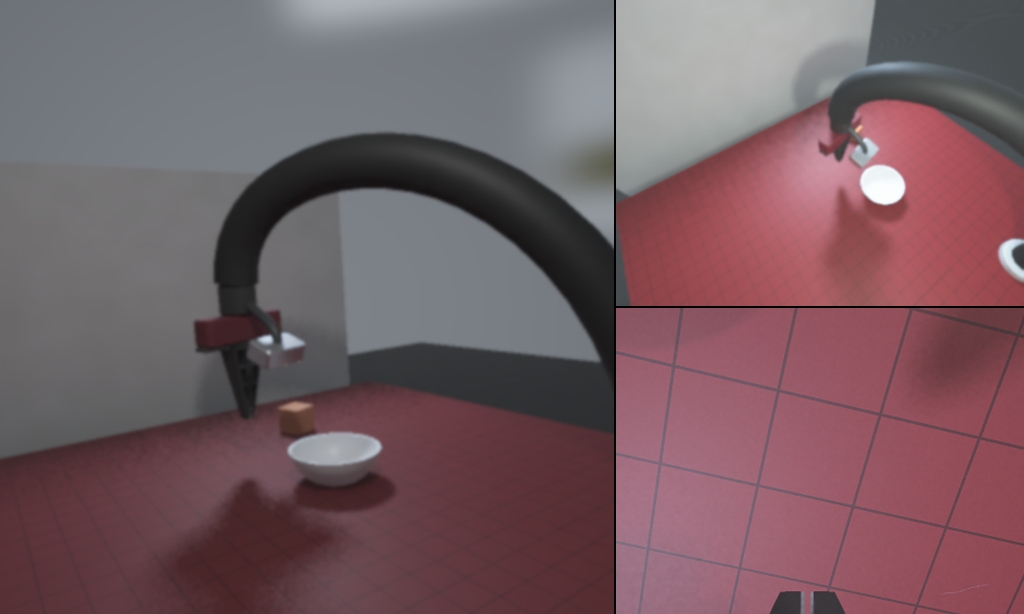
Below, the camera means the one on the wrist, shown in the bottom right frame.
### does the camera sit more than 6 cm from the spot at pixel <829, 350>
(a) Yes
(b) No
a

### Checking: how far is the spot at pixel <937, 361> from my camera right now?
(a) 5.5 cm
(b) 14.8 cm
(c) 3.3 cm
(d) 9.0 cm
b

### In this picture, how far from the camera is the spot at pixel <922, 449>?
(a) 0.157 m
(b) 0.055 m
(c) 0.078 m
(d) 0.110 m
a

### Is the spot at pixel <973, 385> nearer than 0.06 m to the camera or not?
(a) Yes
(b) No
b

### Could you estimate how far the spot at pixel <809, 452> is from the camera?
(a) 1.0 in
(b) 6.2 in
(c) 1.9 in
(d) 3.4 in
b

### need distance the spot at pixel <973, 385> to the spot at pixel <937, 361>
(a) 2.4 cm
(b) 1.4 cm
b

